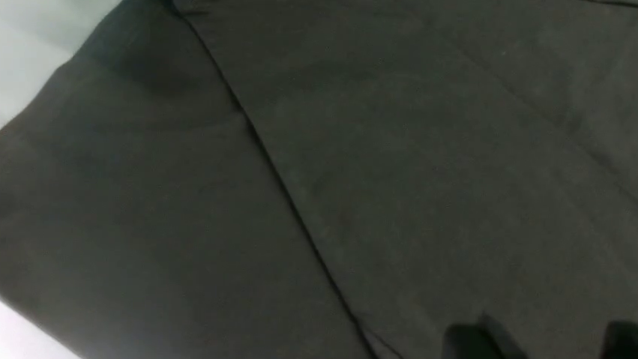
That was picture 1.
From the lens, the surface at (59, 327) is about thirty-eight centimetres away.
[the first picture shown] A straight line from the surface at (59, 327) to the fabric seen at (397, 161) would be twenty-two centimetres long.
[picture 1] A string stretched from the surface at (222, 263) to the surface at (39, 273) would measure eleven centimetres.
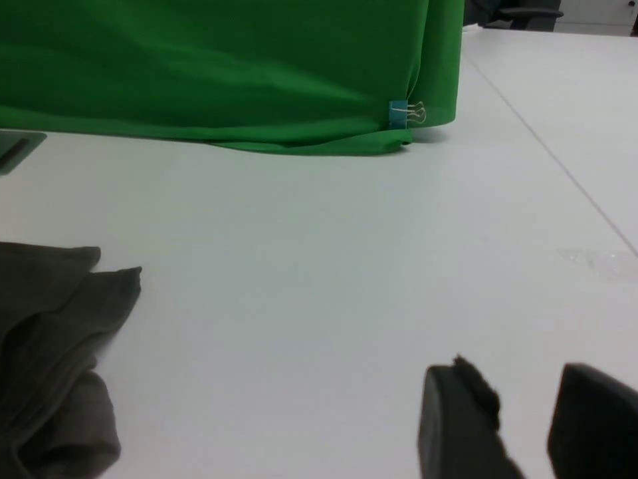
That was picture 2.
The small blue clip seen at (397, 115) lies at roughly sixty-five centimetres from the camera.
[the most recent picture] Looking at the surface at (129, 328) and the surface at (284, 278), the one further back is the surface at (284, 278).
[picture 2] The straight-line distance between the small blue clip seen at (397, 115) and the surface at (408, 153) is four centimetres.
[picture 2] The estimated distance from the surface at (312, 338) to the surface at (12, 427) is eighteen centimetres.
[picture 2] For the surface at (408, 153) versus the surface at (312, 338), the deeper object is the surface at (408, 153).
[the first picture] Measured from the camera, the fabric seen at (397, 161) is forty-two centimetres away.
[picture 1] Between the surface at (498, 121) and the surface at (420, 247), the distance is ten centimetres.
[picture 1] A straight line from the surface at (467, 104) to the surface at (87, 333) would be twenty-seven centimetres long.
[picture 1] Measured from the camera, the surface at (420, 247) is forty centimetres away.
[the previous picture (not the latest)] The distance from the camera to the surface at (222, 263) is thirty-nine centimetres.
